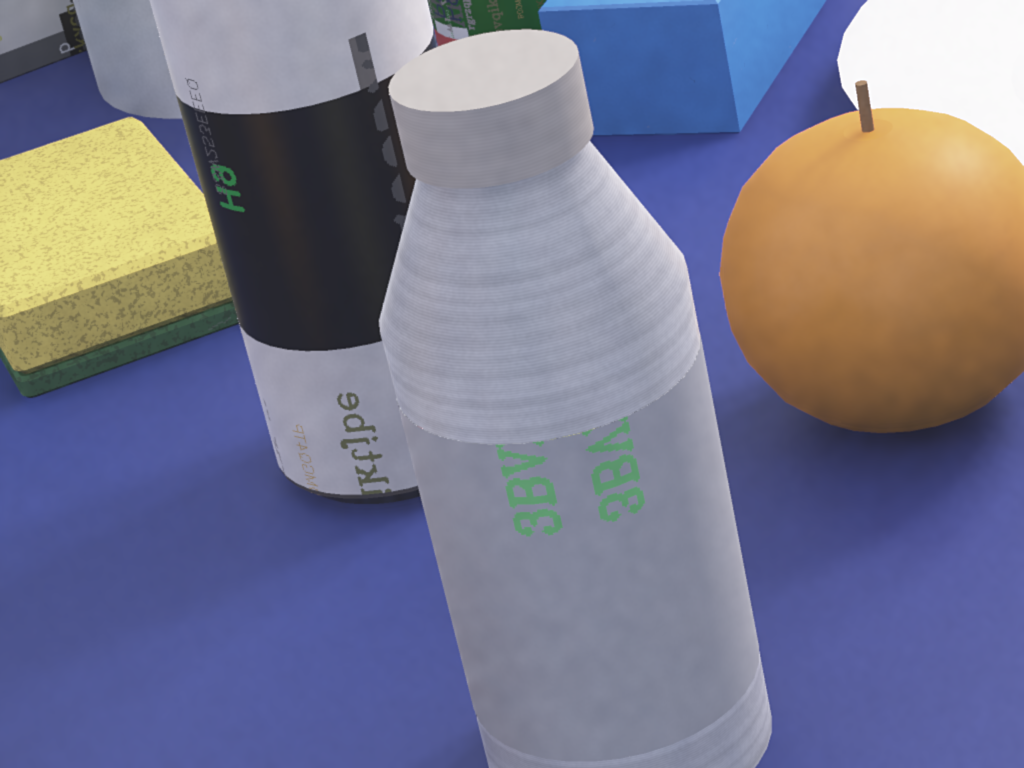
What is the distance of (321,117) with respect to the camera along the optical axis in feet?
1.762

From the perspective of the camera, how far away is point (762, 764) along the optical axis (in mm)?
481

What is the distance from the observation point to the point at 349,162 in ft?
1.780

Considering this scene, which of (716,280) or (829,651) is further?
(716,280)

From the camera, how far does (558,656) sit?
0.456 m

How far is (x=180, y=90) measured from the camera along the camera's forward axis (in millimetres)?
549

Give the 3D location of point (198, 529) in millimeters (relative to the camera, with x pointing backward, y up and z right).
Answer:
(-589, -31, -66)

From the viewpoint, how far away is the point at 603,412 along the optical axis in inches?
17.14

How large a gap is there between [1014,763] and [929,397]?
95 mm

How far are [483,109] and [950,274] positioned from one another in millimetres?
142

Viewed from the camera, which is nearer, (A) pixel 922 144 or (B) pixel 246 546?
(A) pixel 922 144

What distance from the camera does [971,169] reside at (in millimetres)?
538

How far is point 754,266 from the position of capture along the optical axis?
545 millimetres

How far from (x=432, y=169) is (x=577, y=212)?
0.077ft

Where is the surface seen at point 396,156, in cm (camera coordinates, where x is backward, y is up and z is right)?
(-54.7, 4.4, -2.3)

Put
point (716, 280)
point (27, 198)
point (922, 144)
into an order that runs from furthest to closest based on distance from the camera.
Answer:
point (27, 198), point (716, 280), point (922, 144)

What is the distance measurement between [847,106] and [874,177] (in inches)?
7.05
